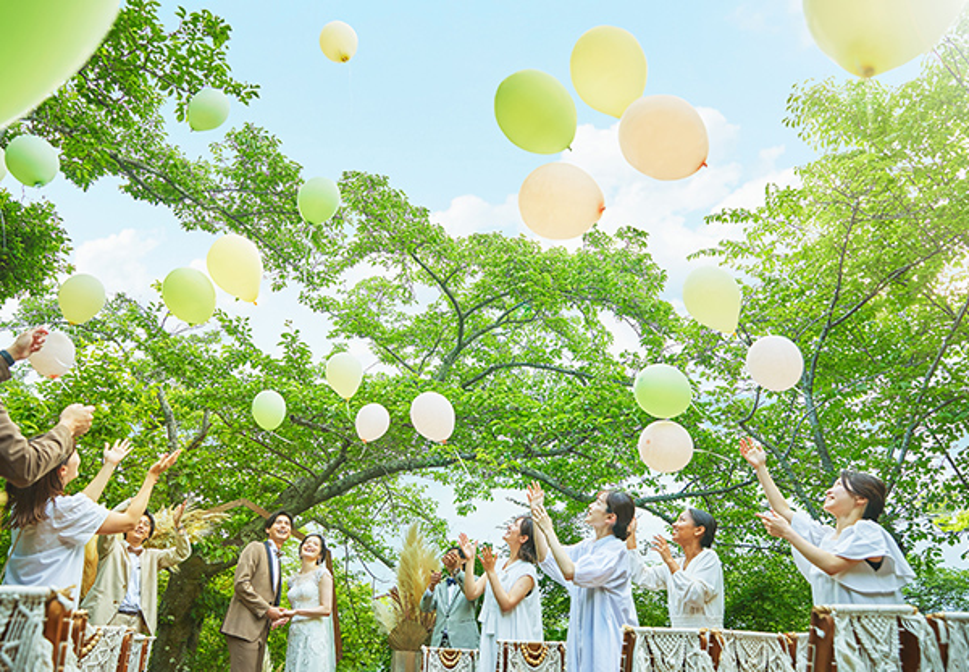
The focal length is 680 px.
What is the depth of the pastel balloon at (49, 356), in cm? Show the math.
Endpoints: (69, 338), (40, 374)
Real span ≈ 28.3 cm
Apparent span = √((69 - 40)² + (374 - 338)²) = 46 px
Distance from the camera = focal length × real span / apparent span = 680 × 28.3 / 46 = 418.3 cm
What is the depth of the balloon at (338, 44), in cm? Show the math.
Endpoints: (338, 20), (338, 62)
Real span ≈ 30.4 cm
Apparent span = 62 - 20 = 42 px
Distance from the camera = focal length × real span / apparent span = 680 × 30.4 / 42 = 492.2 cm
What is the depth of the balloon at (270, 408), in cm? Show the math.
Endpoints: (268, 389), (268, 431)
Real span ≈ 35.3 cm
Apparent span = 431 - 389 = 42 px
Distance from the camera = focal length × real span / apparent span = 680 × 35.3 / 42 = 571.5 cm
